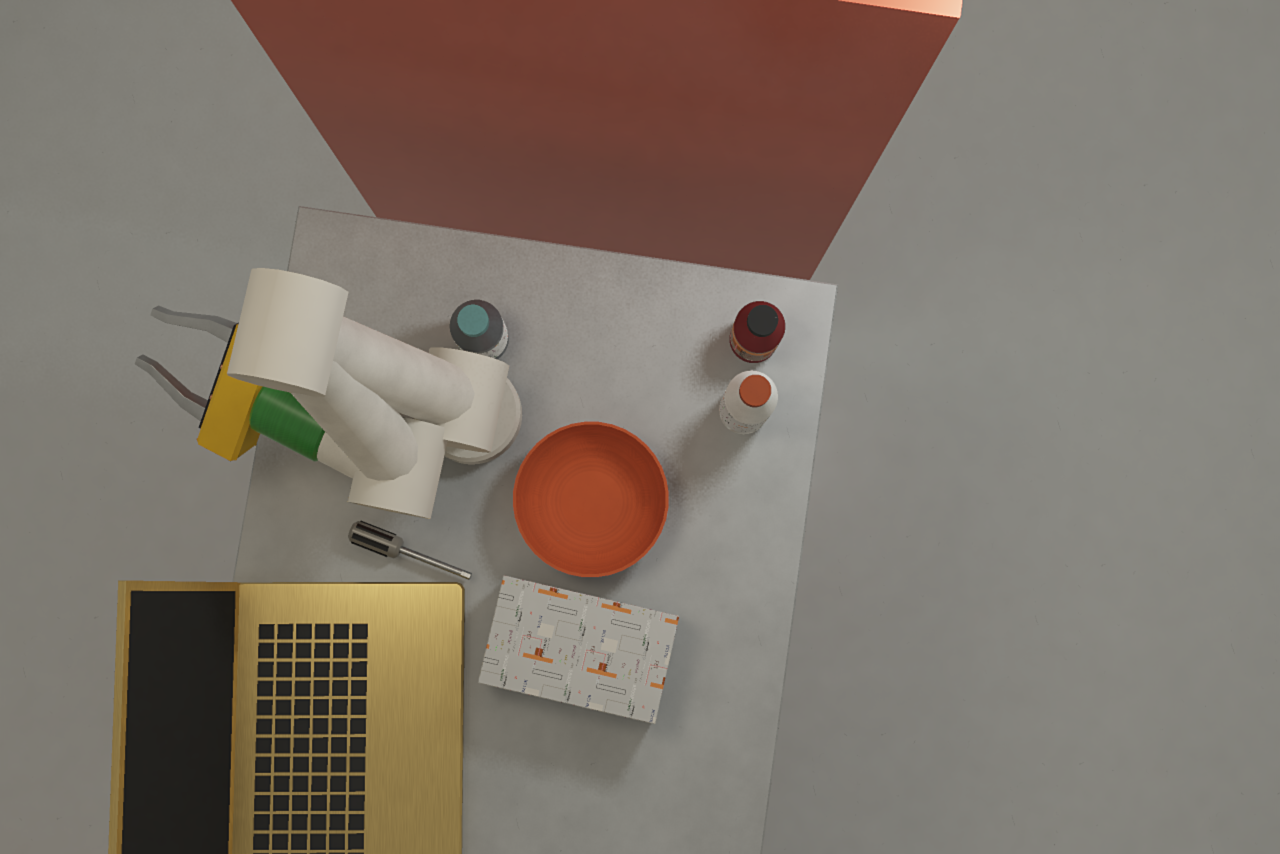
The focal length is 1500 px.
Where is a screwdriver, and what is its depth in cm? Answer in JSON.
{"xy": [393, 546], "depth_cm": 152.6}
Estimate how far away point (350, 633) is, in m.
1.527
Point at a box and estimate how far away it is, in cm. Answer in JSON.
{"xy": [578, 649], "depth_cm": 147.4}
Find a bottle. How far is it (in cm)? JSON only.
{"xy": [748, 402], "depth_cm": 141.3}
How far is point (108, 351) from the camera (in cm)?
250.1
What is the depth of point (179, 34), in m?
2.563
